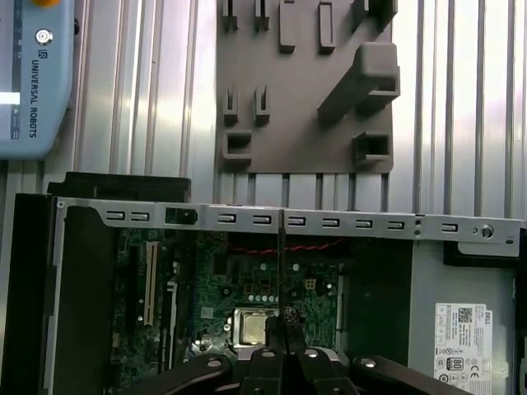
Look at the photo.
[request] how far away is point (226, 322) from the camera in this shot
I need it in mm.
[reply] The camera is separated from point (226, 322) by 356 mm.
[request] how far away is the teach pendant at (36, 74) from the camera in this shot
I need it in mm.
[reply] The camera is separated from the teach pendant at (36, 74) by 326 mm.
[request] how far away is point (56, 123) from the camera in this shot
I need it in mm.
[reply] The camera is separated from point (56, 123) by 330 mm.
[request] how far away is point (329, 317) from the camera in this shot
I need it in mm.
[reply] The camera is separated from point (329, 317) by 365 mm.
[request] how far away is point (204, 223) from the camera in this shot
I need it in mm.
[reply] The camera is separated from point (204, 223) by 204 mm.
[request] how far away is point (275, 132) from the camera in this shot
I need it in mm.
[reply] The camera is separated from point (275, 132) by 376 mm.
